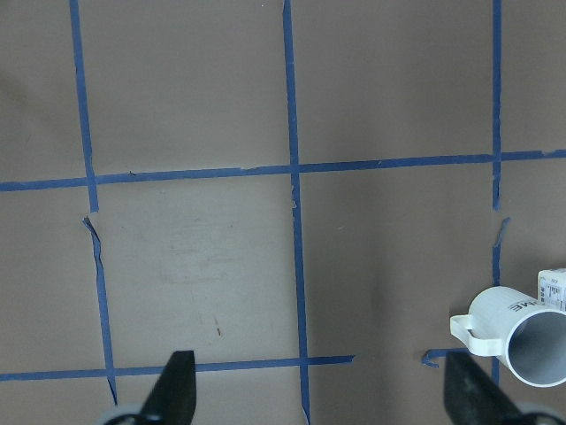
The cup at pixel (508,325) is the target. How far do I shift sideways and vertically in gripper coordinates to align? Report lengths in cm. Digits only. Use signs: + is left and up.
[-21.1, -8.4]
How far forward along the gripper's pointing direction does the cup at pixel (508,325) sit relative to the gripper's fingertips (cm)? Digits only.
24.8
